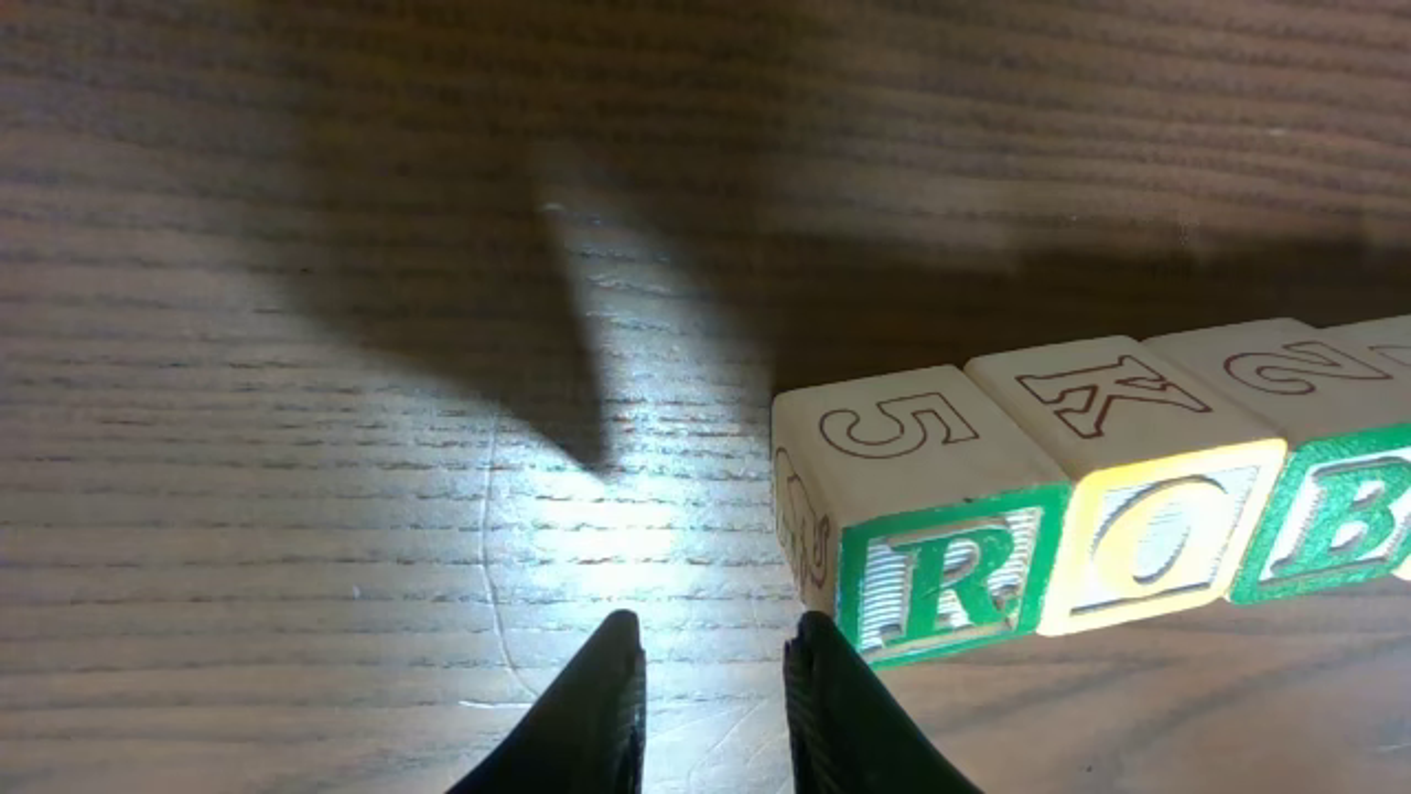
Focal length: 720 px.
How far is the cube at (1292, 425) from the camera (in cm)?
10.6
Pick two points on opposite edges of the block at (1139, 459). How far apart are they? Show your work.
Real size ≈ 4.0 cm
Edges: (1106, 338), (1181, 608)
Size in the image = √((1181 - 1106)² + (608 - 338)²) = 280 px
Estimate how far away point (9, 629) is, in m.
0.104
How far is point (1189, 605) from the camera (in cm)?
10.0
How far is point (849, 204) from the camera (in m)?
0.094
